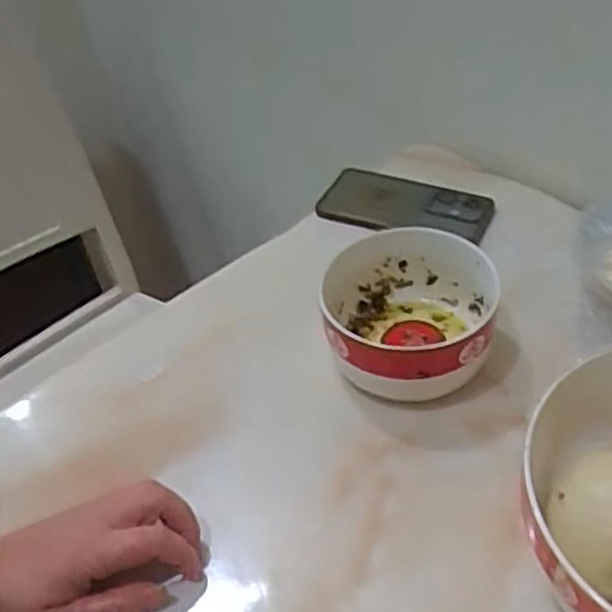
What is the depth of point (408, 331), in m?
0.528
